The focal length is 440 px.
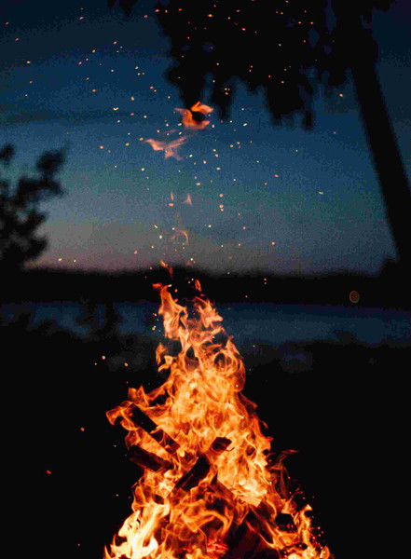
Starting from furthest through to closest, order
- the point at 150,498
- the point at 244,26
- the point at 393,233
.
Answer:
1. the point at 244,26
2. the point at 150,498
3. the point at 393,233

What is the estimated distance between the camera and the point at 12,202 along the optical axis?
6254 mm

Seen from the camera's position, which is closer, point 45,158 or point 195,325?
point 195,325

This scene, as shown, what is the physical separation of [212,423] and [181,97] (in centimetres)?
258

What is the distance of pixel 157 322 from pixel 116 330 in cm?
305

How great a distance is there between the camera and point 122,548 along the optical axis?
269cm

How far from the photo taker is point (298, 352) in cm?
1171

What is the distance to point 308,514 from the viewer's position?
3.00 meters

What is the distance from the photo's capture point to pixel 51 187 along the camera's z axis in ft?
21.4

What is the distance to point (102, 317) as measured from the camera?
6531 millimetres

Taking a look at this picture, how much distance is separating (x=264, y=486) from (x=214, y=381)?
30.4 inches

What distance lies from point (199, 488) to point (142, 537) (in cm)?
43

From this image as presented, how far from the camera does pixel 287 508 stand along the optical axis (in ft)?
9.52

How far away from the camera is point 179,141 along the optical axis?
4000 millimetres

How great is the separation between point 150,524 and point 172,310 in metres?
1.58

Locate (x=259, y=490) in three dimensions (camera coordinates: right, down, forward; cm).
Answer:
(35, 137, 289)

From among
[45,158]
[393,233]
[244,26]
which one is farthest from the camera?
[45,158]

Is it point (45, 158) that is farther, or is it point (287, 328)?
point (287, 328)

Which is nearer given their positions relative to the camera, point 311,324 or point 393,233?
point 393,233

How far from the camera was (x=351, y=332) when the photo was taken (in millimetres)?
15773

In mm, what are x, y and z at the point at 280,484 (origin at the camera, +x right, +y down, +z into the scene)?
(517, 1402, 3041)

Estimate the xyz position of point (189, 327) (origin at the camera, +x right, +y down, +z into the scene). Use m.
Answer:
(-0.13, 0.39, 3.64)

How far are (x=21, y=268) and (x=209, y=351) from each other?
13.0 feet
